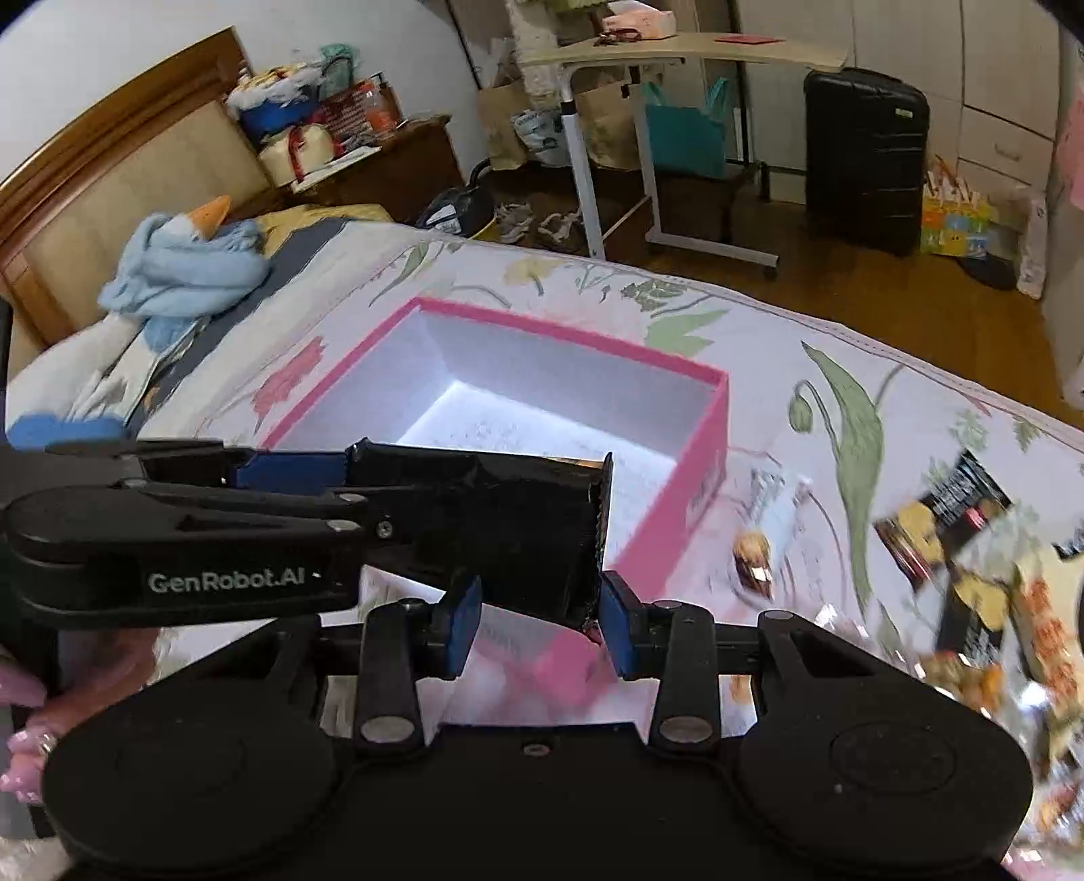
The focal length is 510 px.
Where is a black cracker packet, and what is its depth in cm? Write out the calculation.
Pixel: (521, 521)
Edge pixels: (394, 529), (604, 543)
Span in pixels = sqrt((604 - 394)^2 + (543 - 529)^2) = 210 px
Physical span: about 6.1 cm
Distance = focal length * physical span / span in pixels = 510 * 6.1 / 210 = 14.8 cm
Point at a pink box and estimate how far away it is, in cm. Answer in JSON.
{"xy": [446, 374], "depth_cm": 49.5}
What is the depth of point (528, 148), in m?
1.512
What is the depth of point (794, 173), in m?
1.282
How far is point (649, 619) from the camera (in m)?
0.102
